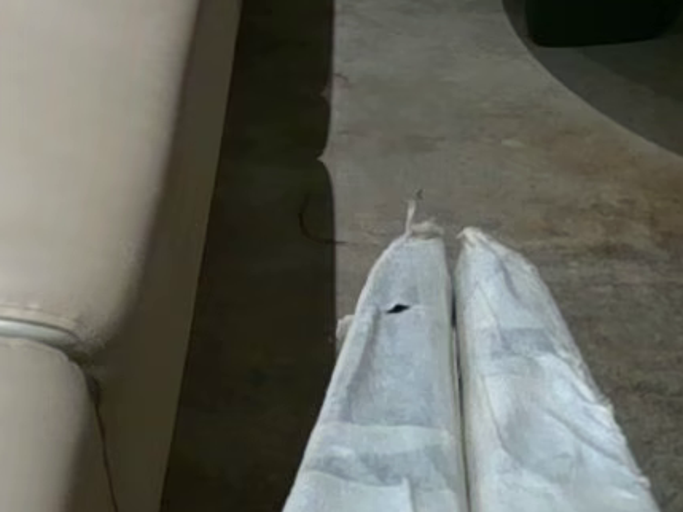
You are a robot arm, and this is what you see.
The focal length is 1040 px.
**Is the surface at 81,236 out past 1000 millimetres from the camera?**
nope

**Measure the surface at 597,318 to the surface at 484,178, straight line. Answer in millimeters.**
268 millimetres

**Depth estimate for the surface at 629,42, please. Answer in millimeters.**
1570 millimetres

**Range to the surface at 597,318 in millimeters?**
1108 millimetres

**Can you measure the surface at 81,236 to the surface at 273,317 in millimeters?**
568 millimetres

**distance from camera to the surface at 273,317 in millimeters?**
1093 millimetres

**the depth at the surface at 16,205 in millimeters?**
545 millimetres

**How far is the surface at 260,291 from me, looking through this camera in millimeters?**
1123 millimetres

